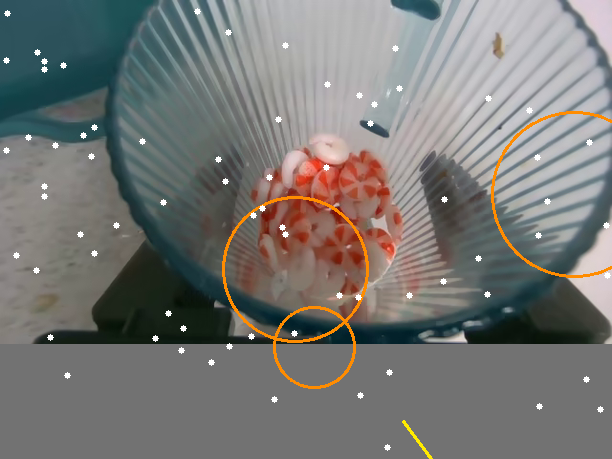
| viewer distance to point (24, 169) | 18.1 centimeters |
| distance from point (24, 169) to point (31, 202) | 2.0 centimeters |
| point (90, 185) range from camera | 20.8 centimeters |
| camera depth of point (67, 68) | 18.6 centimeters |
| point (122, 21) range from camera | 19.1 centimeters |
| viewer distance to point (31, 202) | 18.3 centimeters |
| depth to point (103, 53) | 19.2 centimeters |
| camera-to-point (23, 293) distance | 17.7 centimeters |
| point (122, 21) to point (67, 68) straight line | 4.4 centimeters |
